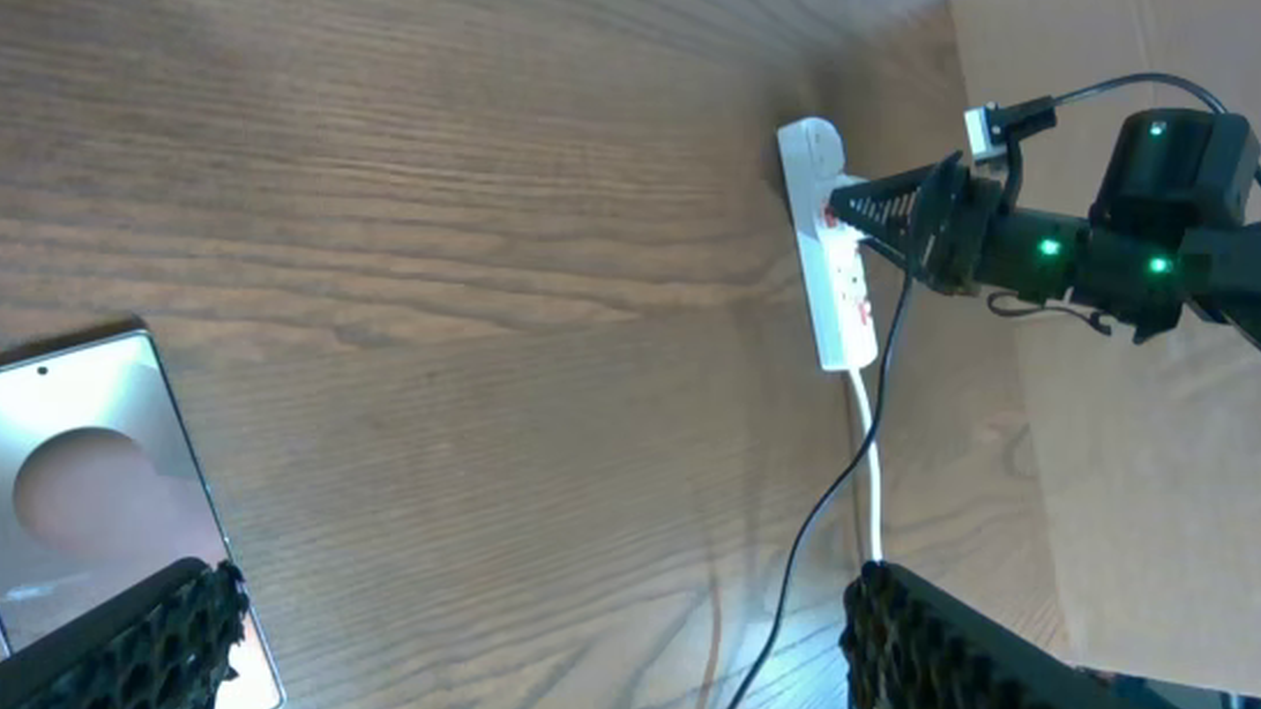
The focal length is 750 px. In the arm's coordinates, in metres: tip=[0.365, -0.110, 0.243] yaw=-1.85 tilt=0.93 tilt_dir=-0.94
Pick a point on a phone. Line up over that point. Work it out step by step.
Phone: at (54, 430)
Spot straight below the gripper: (119, 537)
Error right in the image ~ -0.026 m
Error up in the image ~ 0.037 m
Image right, in the arm's axes = (cos(yaw), sin(yaw)) = (cos(-1.85), sin(-1.85)) = (-0.276, -0.961)
Image up, in the arm's axes = (-sin(yaw), cos(yaw)) = (0.961, -0.276)
Move = error right * image right + error up * image up = -0.026 * (-0.276, -0.961) + 0.037 * (0.961, -0.276) = (0.043, 0.015) m
New position = tip + move = (0.365, -0.110) + (0.043, 0.015) = (0.408, -0.095) m
Length of the move = sqrt(0.043**2 + 0.015**2) = 0.046 m
Already lined up (within 0.02 m)? 0.046 >= 0.02, so no
